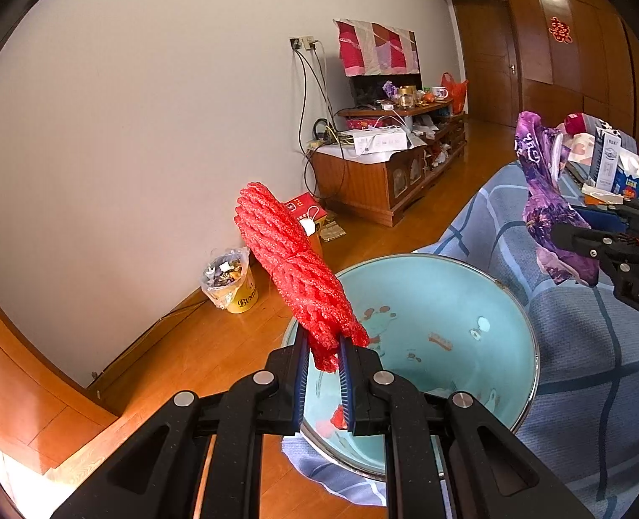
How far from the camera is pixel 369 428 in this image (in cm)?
6.1

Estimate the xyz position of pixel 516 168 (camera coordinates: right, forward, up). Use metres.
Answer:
(0.360, 0.352, 0.169)

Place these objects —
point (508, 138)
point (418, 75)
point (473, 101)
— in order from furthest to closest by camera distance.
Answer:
point (473, 101) > point (508, 138) > point (418, 75)

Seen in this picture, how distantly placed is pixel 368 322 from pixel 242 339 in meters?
0.789

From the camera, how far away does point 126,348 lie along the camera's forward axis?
0.946 m

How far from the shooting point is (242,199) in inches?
5.76

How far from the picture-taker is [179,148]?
2.963 ft

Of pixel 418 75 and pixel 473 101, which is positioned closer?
pixel 418 75

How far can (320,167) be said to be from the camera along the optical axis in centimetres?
137.8

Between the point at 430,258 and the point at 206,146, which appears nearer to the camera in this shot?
the point at 430,258

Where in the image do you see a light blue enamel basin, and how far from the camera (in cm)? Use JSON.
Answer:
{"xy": [482, 291], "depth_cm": 22.5}

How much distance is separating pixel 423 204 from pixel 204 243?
1.233 metres

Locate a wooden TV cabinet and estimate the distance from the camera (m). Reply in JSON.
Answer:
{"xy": [385, 174], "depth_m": 1.133}

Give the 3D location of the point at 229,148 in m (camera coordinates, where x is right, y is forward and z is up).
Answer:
(-0.414, 1.065, 0.512)

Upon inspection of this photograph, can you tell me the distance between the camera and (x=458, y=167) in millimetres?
1781

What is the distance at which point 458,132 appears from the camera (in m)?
1.739

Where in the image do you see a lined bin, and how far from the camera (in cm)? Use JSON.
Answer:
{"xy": [230, 279], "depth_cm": 101.3}

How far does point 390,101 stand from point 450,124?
602 millimetres

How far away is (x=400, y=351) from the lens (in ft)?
1.179

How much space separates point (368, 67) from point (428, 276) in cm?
147.2
